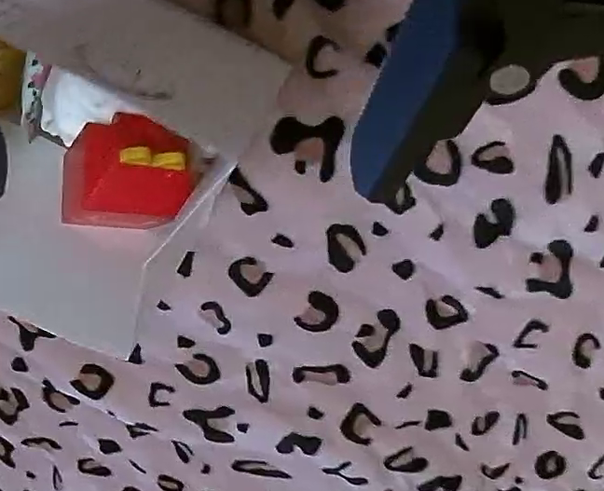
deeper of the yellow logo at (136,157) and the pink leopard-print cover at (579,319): The pink leopard-print cover.
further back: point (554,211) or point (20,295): Point (554,211).
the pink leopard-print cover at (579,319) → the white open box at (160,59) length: 329 mm.
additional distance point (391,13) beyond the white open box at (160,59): 86 mm.
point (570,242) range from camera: 350 mm.
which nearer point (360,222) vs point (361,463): Point (360,222).
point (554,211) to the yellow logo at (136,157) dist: 249 mm.
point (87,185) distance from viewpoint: 240 mm.
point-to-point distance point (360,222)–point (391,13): 132 mm.
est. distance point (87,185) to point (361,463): 327 mm.
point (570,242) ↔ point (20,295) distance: 323 mm.
